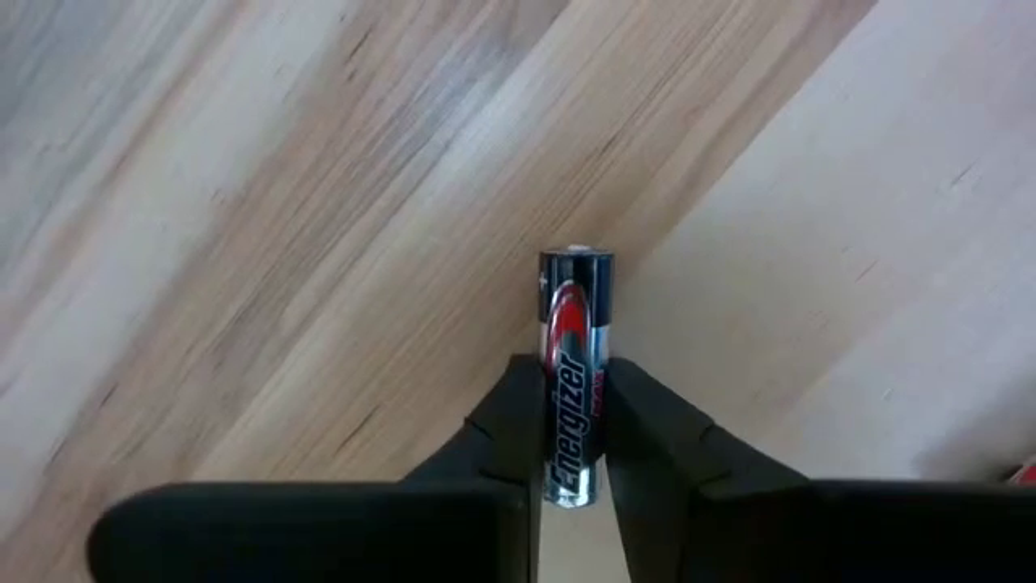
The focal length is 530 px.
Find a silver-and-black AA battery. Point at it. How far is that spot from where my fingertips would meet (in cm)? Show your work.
Where the fingertips would meet: at (572, 388), depth ≈ 11.0 cm
Silver-and-black AA battery: at (577, 266), depth ≈ 8.8 cm
Ahead = object depth - fingertip depth = 8.8 - 11.0 = -2.2 cm
Right of the fingertips ≈ -0.1 cm
Down from the fingertips ≈ -2.4 cm
Straight-line distance = √(ahead² + right² + down²) = √((-2.2)² + (-0.1)² + (-2.4)²) = 3.3 cm
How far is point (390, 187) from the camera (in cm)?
9.2
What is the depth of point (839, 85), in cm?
8.0
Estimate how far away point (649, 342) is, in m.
0.092
